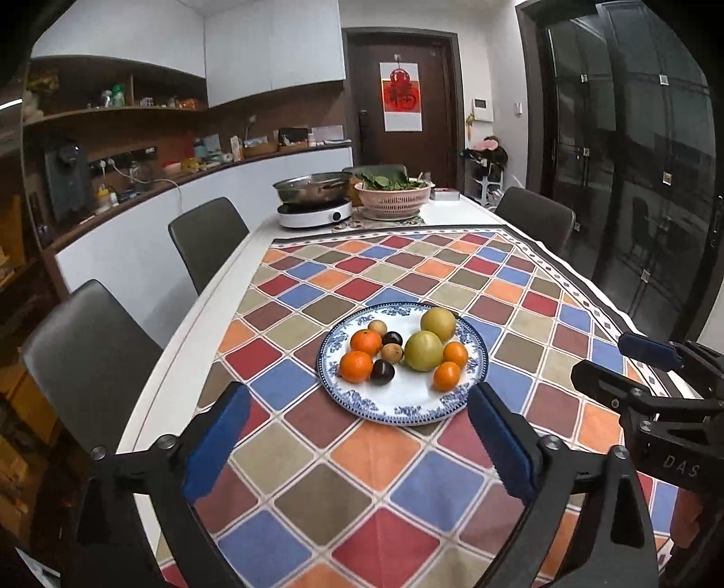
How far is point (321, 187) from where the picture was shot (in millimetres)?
736

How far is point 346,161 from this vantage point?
176.1 centimetres

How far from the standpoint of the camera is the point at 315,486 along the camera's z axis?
0.728ft

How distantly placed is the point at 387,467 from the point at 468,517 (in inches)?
3.72

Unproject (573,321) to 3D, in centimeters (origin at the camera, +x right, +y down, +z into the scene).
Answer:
(37.0, 2.4, 37.6)

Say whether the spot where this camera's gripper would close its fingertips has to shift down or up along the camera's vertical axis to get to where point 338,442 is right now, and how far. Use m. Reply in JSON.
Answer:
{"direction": "down", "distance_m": 0.104}

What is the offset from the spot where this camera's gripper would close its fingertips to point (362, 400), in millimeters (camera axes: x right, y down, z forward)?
(4, 68, 163)

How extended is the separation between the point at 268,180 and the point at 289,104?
0.673 m

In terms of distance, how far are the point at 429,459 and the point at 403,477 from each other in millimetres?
31

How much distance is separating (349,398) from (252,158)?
195.6cm

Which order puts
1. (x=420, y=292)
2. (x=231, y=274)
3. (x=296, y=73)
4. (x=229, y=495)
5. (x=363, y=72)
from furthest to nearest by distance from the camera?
1. (x=363, y=72)
2. (x=296, y=73)
3. (x=231, y=274)
4. (x=420, y=292)
5. (x=229, y=495)

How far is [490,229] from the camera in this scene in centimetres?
74.8

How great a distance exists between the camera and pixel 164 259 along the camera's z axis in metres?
0.977

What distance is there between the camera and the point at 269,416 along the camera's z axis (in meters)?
0.292

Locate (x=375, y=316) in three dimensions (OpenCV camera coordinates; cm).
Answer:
(2.5, 1.4, 42.0)

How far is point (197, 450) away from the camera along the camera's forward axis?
0.217 feet

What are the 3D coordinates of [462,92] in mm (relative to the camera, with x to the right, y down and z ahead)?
(858, -1778, 1675)

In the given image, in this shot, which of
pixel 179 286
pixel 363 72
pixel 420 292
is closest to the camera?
pixel 420 292

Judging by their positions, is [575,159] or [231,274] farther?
[575,159]

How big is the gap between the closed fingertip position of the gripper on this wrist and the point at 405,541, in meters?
0.171

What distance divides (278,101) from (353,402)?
88.92 inches

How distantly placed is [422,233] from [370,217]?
0.657ft

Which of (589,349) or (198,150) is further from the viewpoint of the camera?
(198,150)

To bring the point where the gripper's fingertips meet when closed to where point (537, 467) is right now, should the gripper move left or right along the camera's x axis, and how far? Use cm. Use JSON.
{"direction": "right", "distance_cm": 5.1}

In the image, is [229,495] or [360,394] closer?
[229,495]

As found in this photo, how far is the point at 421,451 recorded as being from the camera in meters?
0.245

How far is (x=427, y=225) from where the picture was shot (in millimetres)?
785
